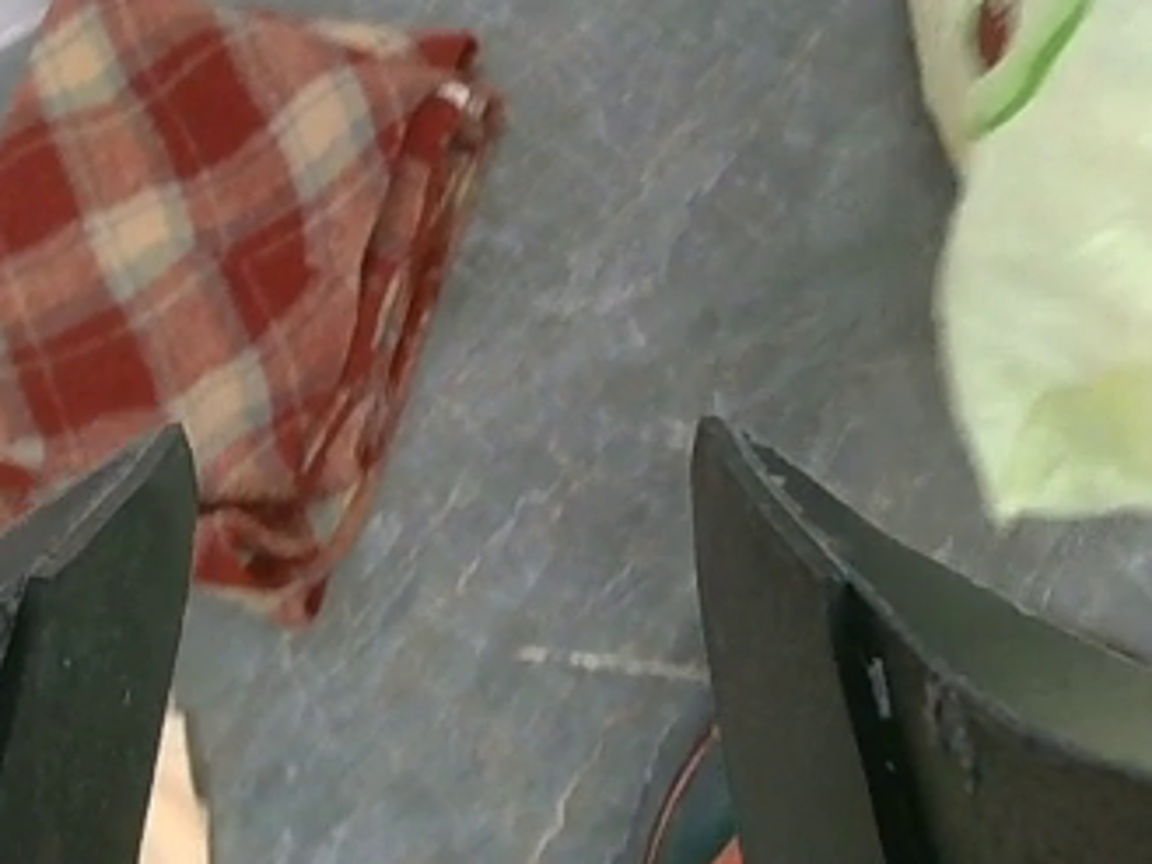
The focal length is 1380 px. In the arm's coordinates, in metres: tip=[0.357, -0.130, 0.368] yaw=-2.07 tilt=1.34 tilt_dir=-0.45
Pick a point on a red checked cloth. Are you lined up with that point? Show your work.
Red checked cloth: pixel (211, 211)
Going straight down, the gripper lands at: (670, 786)
Offset right in the image ≈ -0.170 m
Offset up in the image ≈ 0.224 m
Image right, in the arm's axes = (cos(yaw), sin(yaw)) = (cos(-2.07), sin(-2.07)) = (-0.479, -0.878)
Image up, in the arm's axes = (-sin(yaw), cos(yaw)) = (0.878, -0.479)
Move = offset right × image right + offset up × image up = -0.170 × (-0.479, -0.878) + 0.224 × (0.878, -0.479) = (0.278, 0.042) m
New position = tip + move = (0.357, -0.130) + (0.278, 0.042) = (0.635, -0.088) m
Distance to move = √(0.278² + 0.042²) = 0.281 m
Lined up (within 0.02 m)? 0.281 ≥ 0.02, so no
